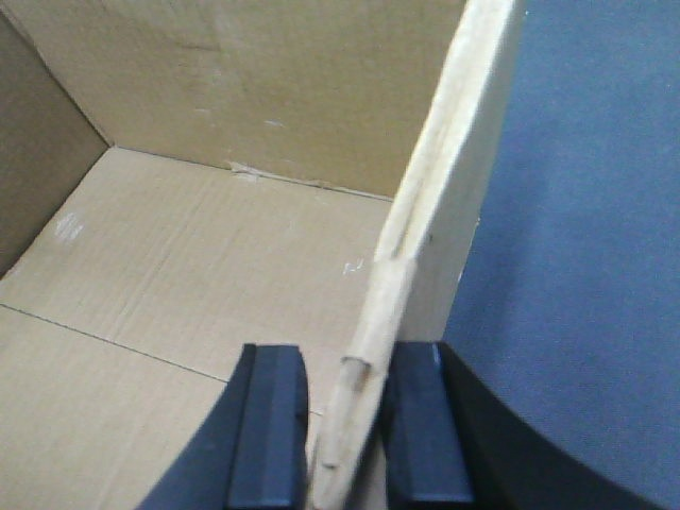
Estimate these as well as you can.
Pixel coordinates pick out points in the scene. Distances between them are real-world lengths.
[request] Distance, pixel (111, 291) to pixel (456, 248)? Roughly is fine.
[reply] 27 centimetres.
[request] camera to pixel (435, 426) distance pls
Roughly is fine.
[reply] 8 centimetres.
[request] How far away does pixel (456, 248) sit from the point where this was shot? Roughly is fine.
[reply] 16 centimetres.
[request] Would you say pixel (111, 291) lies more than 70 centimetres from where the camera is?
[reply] No.
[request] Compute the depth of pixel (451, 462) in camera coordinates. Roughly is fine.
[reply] 8 centimetres.
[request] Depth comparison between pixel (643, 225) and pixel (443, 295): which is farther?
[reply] Pixel (643, 225).
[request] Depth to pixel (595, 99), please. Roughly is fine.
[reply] 60 centimetres.
